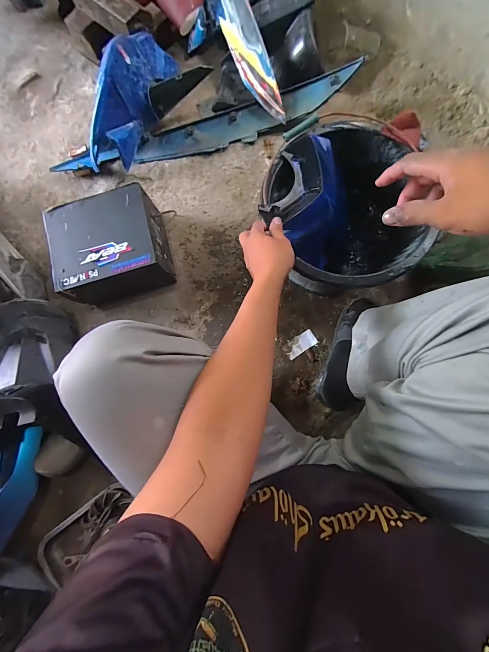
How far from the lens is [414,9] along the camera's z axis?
31.89 inches

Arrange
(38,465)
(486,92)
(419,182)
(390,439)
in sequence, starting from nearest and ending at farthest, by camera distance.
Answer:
(419,182), (390,439), (38,465), (486,92)

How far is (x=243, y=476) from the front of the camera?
0.897ft

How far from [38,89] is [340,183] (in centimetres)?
105.4

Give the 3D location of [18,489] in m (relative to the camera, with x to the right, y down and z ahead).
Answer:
(-0.549, 0.397, 0.704)

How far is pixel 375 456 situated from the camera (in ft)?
1.30

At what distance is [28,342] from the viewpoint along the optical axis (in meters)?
0.74

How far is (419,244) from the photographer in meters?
0.54

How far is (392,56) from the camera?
2.821ft

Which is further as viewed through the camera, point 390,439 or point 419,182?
point 390,439

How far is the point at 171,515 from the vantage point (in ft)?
0.70

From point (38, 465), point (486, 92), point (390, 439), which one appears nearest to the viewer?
point (390, 439)

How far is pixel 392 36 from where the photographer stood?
2.871ft

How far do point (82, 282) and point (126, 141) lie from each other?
41.9 cm

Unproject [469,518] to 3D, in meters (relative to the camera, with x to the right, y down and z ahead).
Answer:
(0.250, 0.214, 0.322)

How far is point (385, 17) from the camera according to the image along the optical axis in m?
0.86

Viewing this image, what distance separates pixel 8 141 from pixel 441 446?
137.8 cm

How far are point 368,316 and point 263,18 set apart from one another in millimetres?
868

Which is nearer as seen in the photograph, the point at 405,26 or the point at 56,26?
the point at 405,26

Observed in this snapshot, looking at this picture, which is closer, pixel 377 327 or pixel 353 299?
pixel 377 327

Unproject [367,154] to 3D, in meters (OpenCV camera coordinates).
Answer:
(0.260, -0.362, 0.613)

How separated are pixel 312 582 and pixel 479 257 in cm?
70.2

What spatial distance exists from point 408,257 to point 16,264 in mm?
926
